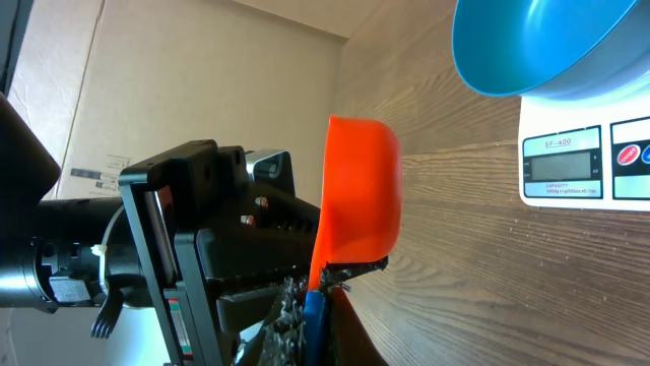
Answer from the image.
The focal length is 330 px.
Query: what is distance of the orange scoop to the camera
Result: 9.8 cm
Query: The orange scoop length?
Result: 4.6 cm
